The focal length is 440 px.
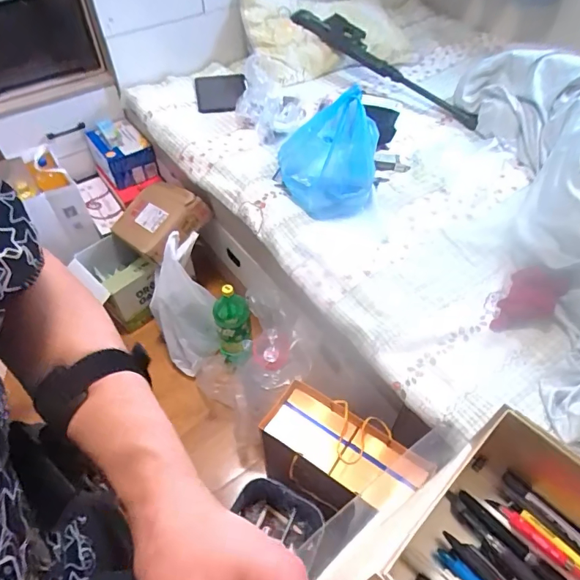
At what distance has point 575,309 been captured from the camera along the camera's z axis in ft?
2.859

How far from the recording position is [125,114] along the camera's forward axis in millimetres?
1545

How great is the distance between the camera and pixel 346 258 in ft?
3.363

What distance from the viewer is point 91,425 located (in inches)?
9.69

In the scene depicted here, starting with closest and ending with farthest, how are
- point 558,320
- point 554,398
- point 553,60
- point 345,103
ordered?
point 554,398 < point 558,320 < point 345,103 < point 553,60

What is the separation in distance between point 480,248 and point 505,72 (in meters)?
0.553

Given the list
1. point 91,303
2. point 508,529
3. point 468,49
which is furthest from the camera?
point 468,49

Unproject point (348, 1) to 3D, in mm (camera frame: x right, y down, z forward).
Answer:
(193, -955, 1459)

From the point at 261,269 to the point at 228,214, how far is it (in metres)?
0.181

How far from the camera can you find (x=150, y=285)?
4.373 feet

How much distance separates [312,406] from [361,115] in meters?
0.672

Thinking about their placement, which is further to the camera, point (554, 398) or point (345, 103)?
point (345, 103)

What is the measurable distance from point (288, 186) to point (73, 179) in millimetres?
849

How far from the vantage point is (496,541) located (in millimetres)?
388

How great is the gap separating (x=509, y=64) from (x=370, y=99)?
39.3 cm

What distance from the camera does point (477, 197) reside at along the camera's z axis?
1169 mm

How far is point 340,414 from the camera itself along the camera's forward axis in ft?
2.988

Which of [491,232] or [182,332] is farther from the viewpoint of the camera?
[182,332]

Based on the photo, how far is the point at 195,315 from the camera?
1309 mm

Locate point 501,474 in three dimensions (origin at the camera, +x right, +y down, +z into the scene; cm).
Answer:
(20.7, 18.1, 43.2)

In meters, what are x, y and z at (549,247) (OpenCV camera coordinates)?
(0.564, -0.093, 0.957)

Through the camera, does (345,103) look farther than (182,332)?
No

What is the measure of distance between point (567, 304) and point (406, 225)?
39.4cm
